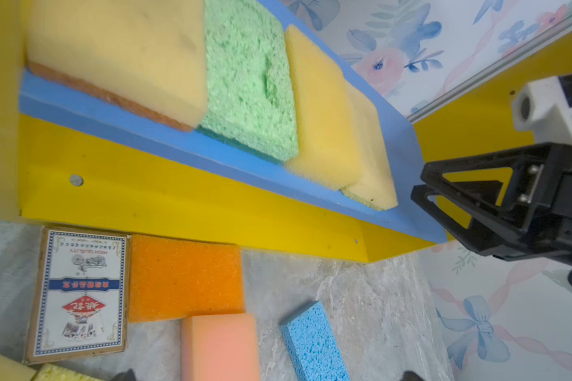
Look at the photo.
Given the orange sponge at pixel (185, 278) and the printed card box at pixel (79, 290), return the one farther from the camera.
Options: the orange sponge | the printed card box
the orange sponge
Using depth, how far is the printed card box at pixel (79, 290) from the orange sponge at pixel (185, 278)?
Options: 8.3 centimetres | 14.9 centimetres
8.3 centimetres
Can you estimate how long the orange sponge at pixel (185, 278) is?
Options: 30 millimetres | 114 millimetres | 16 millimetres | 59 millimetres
114 millimetres
